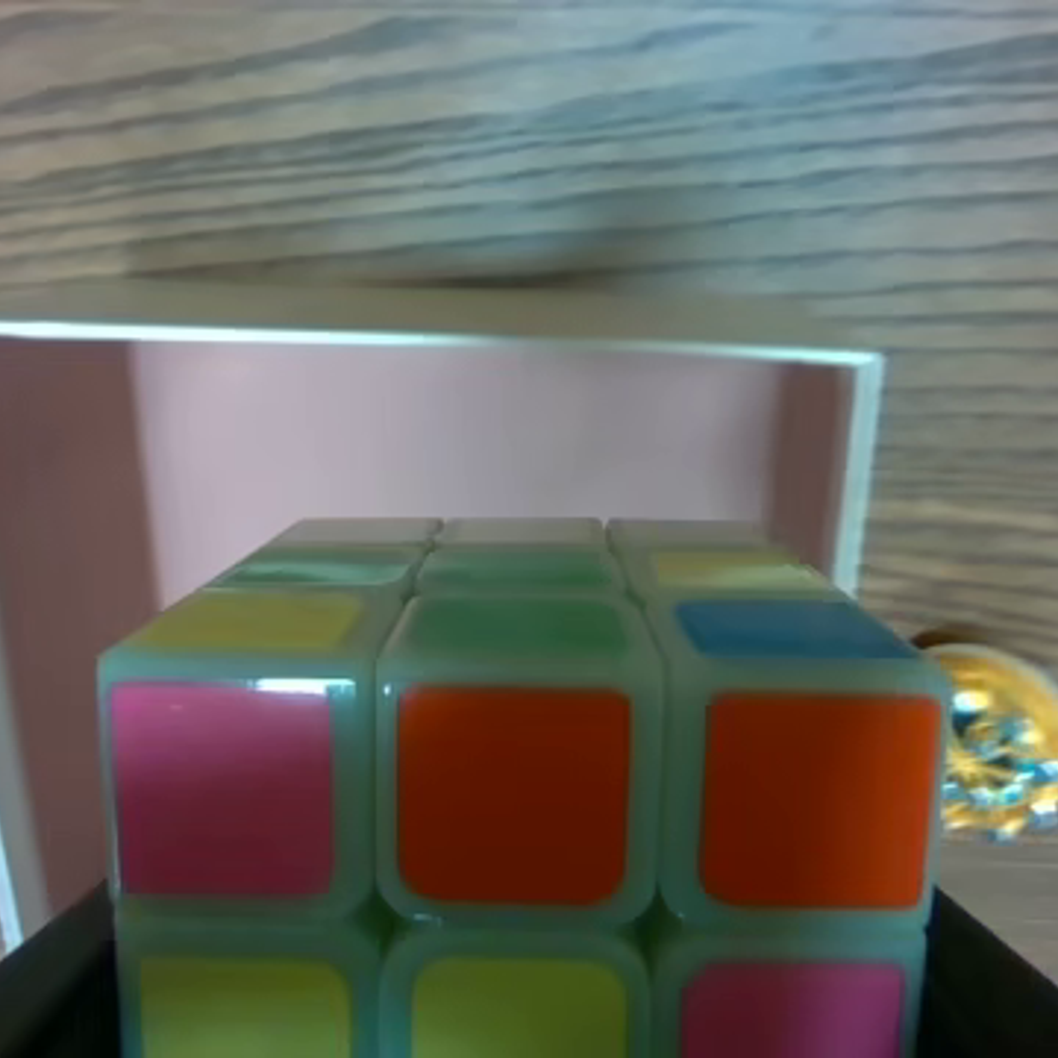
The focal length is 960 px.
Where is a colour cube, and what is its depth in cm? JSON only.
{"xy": [527, 750], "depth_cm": 6.1}
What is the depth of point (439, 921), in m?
0.064
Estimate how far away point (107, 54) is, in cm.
25.3
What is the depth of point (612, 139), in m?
0.246
